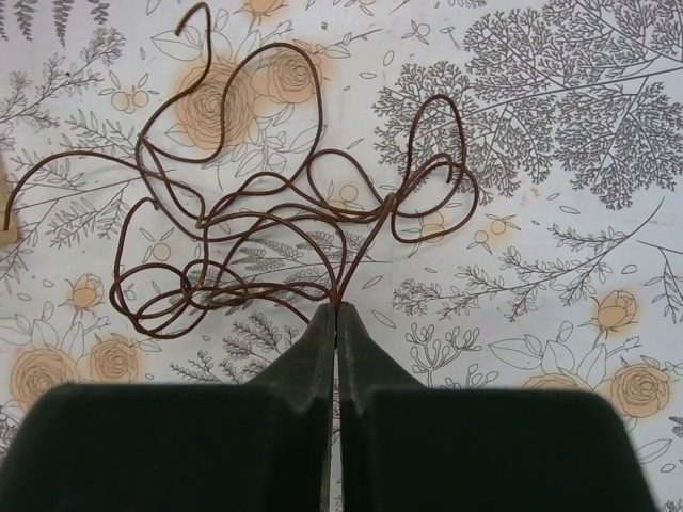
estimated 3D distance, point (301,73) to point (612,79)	0.141 m.
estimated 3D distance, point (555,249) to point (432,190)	0.063 m.
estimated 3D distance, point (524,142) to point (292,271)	0.124 m.
